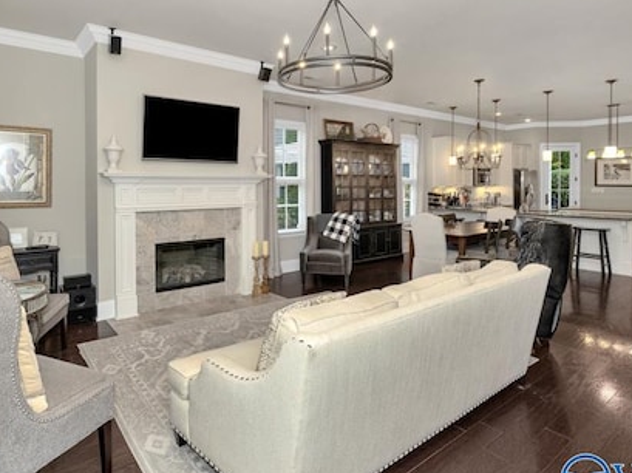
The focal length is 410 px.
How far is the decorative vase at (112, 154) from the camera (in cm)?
419.5
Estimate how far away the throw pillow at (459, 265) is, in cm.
290.8
